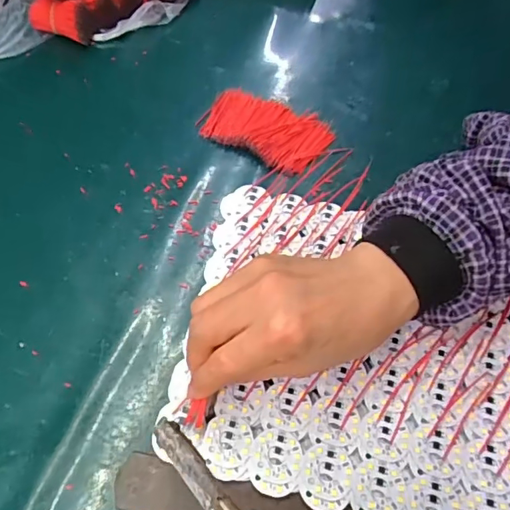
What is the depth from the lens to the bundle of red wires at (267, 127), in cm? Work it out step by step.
Opposite edges: (207, 111), (325, 154)
Actual size parallel to the image plane ≈ 11.9 cm
Apparent size = √((325 - 207)² + (154 - 111)²) = 126 px
Focal length ≈ 500 px
Depth = focal length × actual size / apparent size = 500 × 11.9 / 126 = 47.2 cm
